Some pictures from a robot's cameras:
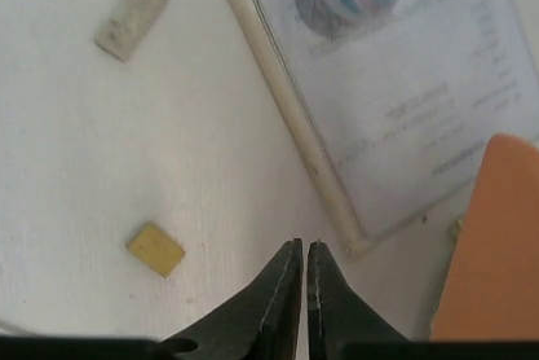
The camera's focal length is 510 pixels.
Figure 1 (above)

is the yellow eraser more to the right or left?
left
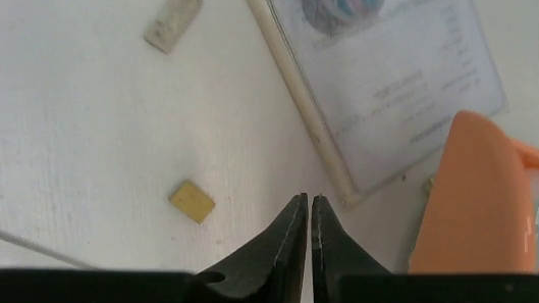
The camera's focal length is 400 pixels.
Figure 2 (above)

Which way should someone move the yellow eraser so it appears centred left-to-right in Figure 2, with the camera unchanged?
right
